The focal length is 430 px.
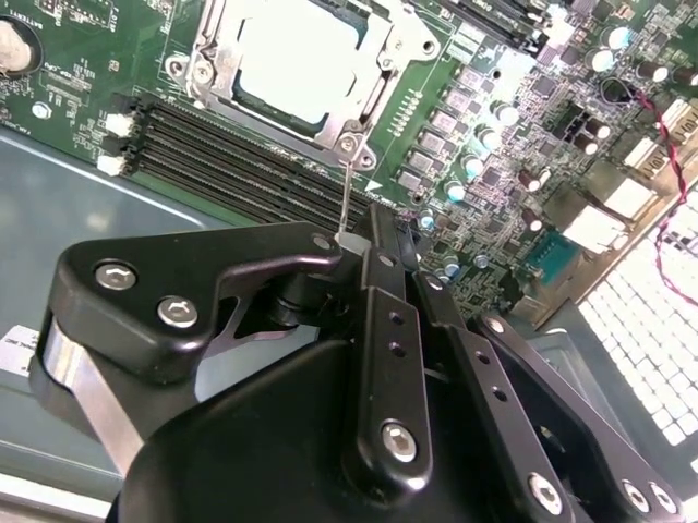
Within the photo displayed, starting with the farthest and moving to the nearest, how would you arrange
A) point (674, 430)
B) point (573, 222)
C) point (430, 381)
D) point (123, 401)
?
point (573, 222) → point (674, 430) → point (430, 381) → point (123, 401)

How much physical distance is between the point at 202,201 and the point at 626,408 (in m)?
0.207

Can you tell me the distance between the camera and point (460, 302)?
25.1 cm

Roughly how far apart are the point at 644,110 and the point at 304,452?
0.207 meters

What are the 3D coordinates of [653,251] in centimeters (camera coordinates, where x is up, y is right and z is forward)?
(0.3, 12.7, 17.8)

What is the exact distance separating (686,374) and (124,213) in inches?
9.23

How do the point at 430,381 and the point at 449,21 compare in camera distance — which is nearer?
the point at 430,381

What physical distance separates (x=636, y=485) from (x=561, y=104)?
0.535 feet

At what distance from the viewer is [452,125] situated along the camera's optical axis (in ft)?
0.626

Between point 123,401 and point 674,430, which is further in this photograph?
point 674,430

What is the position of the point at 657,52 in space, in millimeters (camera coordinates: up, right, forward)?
(87, 130, 180)

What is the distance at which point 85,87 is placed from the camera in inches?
7.62

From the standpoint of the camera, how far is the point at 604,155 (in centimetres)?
20.1

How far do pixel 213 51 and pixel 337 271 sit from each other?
4.86 inches

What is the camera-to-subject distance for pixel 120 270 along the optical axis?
73mm

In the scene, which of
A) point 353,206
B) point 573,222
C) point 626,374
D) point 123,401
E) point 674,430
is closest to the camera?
point 123,401

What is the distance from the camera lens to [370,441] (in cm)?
6.1

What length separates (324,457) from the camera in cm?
6.4

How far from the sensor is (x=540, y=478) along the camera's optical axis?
0.067m

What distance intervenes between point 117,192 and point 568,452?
0.212m

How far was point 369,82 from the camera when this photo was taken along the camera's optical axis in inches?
7.22

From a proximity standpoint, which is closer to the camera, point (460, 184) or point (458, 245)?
point (460, 184)

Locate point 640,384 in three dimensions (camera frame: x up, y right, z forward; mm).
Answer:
(-47, 109, 159)
